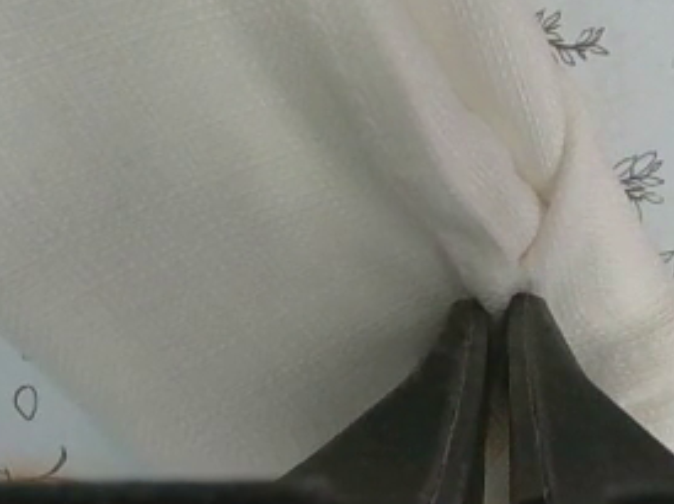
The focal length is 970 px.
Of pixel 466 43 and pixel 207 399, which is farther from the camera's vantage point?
pixel 207 399

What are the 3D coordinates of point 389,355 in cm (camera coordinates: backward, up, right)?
(-15.0, -1.6, 0.9)

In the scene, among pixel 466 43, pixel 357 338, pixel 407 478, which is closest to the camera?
pixel 407 478

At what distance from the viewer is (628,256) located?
0.469 ft

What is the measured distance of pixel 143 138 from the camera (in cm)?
13.3

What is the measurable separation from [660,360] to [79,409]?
94 millimetres

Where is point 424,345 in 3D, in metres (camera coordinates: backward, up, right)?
(-0.149, -0.014, 0.014)

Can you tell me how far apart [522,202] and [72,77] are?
0.201 feet

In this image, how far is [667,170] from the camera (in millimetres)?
147

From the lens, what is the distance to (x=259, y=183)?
0.446 ft

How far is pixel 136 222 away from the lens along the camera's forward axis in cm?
13.8

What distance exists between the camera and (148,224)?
0.453ft

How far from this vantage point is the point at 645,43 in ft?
0.456

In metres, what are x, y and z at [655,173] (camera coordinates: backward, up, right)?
(-0.147, 0.012, 0.050)

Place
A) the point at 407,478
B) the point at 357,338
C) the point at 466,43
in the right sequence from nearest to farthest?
the point at 407,478 < the point at 466,43 < the point at 357,338

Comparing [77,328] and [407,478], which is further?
[77,328]

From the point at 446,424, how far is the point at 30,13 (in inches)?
2.91

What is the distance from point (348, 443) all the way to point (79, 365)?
67 mm

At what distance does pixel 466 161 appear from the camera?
5.05 inches

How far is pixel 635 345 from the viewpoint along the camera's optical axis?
14.9 centimetres

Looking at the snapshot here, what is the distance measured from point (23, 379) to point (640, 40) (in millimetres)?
110

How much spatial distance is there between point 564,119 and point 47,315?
0.252 feet
